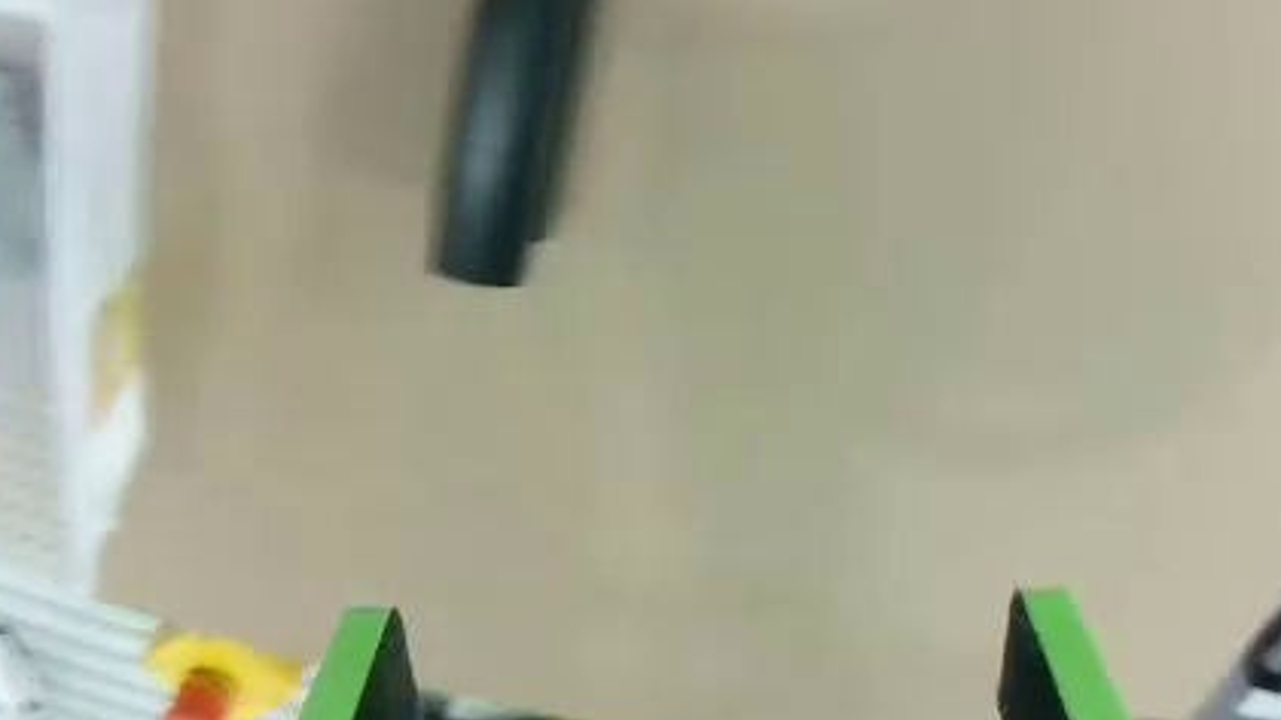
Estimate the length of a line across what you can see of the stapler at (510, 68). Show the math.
Real size ≈ 3.2 cm
Endpoints: (463, 59), (583, 83)
Apparent size = √((583 - 463)² + (83 - 59)²) = 122 px
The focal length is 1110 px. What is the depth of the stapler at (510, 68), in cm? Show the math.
Depth = focal length · real size / apparent size = 1110 · 3.2 / 122 = 29.1 cm
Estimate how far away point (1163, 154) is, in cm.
33.3
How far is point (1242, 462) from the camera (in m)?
0.396
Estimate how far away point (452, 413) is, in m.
0.384
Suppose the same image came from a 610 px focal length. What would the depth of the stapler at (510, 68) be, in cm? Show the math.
Depth = focal length · real size / apparent size = 610 · 3.2 / 122 = 16.0 cm
